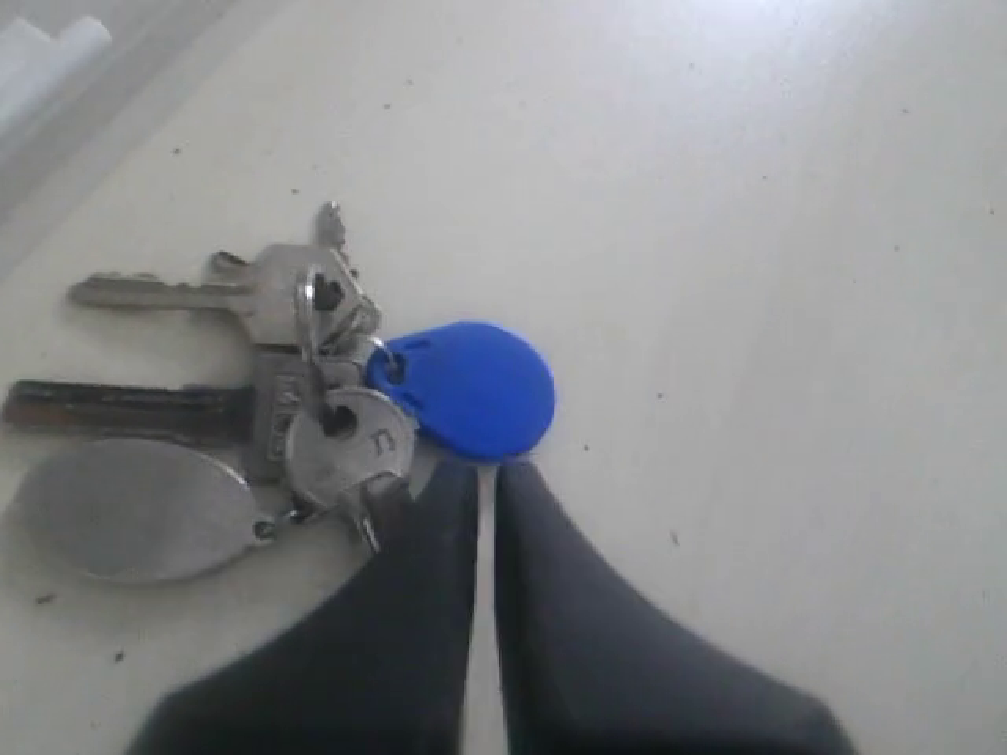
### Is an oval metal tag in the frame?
yes

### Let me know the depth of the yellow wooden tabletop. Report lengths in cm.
no yellow wooden tabletop in this image

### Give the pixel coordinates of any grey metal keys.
(313, 420)

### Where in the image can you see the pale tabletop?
(756, 236)

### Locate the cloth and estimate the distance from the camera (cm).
can't see any cloth

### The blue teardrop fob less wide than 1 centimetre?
no

